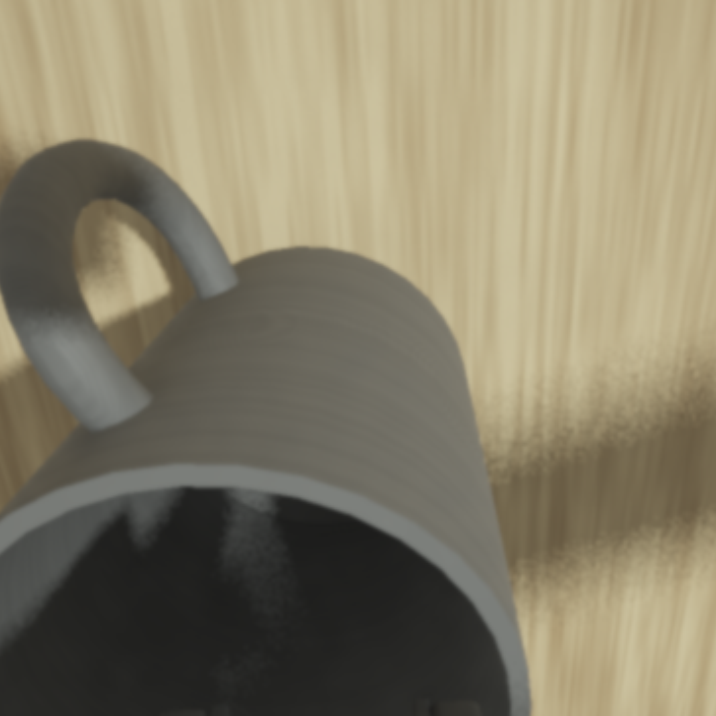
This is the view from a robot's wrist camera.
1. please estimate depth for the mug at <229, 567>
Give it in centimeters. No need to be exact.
Approx. 19 cm
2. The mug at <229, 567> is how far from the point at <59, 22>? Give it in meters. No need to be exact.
Approx. 0.13 m
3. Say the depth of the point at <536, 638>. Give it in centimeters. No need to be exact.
Approx. 24 cm
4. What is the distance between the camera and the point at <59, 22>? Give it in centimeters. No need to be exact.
Approx. 18 cm
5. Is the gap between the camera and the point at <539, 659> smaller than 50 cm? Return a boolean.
True
